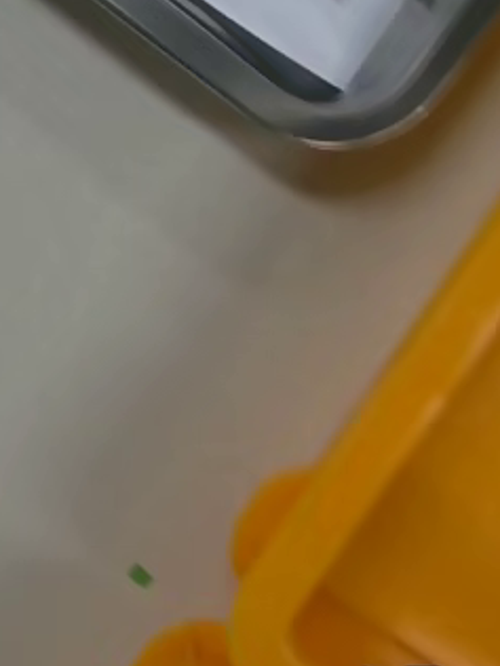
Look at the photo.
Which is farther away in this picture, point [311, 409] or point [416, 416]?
When point [311, 409] and point [416, 416] are compared by camera distance, the farther is point [311, 409].
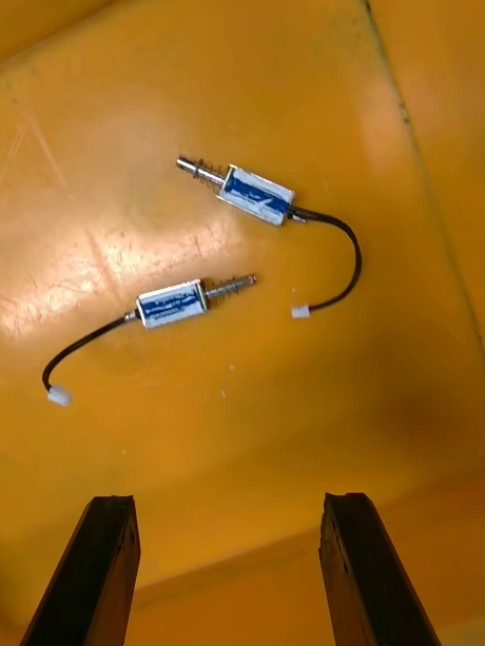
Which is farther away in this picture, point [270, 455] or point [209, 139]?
When point [270, 455] and point [209, 139] are compared by camera distance, the farther is point [270, 455].
